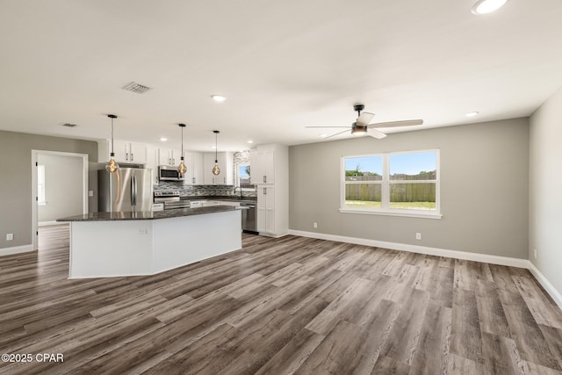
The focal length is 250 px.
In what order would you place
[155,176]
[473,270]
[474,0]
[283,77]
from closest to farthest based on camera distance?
[474,0] < [283,77] < [473,270] < [155,176]

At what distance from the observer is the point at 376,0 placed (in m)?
1.50

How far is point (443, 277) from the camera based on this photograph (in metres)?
3.70

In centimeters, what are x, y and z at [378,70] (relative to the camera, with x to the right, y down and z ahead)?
(93, -111, 242)

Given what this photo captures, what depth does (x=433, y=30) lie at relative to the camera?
1.78 m

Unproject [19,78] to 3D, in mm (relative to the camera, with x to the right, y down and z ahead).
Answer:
(-2607, -1086, 2529)

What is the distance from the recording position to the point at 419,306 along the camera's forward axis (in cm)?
283

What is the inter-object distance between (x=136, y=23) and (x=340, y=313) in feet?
10.1

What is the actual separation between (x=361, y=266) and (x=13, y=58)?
479 cm

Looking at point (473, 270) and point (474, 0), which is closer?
point (474, 0)

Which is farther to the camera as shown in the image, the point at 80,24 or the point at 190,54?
the point at 190,54

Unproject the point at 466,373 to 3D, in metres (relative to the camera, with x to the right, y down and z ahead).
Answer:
(1.34, 1.34, 1.83)

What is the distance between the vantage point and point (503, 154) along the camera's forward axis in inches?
166

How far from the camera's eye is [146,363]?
1.92 metres

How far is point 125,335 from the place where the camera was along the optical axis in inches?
89.4

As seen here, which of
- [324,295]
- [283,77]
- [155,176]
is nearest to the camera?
[283,77]

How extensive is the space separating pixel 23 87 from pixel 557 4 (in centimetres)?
464

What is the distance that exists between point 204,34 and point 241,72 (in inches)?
24.9

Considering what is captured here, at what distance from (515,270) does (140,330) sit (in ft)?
17.3

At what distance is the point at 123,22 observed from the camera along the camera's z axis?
1.70 metres

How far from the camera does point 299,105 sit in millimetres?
3457

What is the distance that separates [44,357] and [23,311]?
115 centimetres

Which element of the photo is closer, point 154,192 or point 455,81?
point 455,81
